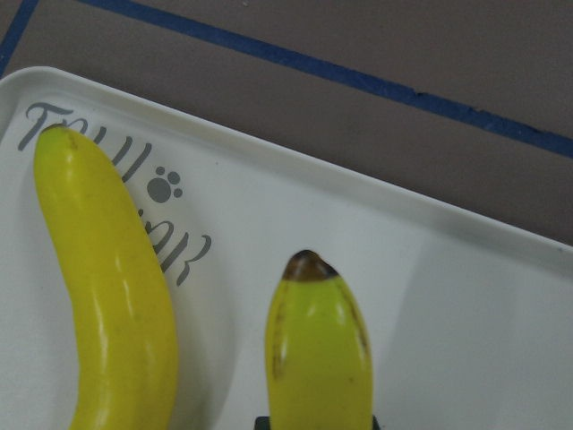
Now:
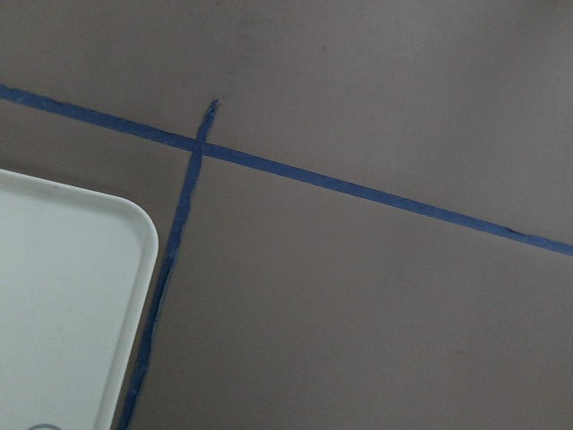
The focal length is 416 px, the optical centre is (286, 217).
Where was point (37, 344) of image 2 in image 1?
out of view
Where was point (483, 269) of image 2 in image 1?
out of view
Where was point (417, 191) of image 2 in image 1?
out of view
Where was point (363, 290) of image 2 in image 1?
out of view
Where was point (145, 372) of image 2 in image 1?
out of view
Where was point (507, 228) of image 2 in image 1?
out of view
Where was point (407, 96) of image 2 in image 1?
out of view
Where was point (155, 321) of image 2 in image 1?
out of view
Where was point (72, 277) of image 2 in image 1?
out of view
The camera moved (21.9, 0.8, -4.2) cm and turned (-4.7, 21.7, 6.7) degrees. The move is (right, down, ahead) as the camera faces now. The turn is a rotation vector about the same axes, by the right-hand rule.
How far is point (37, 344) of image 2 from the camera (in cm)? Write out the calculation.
Match in image 1: out of view, so can't triangulate
Depth by eye ≈ 27.4 cm
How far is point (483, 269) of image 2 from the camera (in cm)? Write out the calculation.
Match in image 1: out of view, so can't triangulate
Depth by eye ≈ 38.0 cm
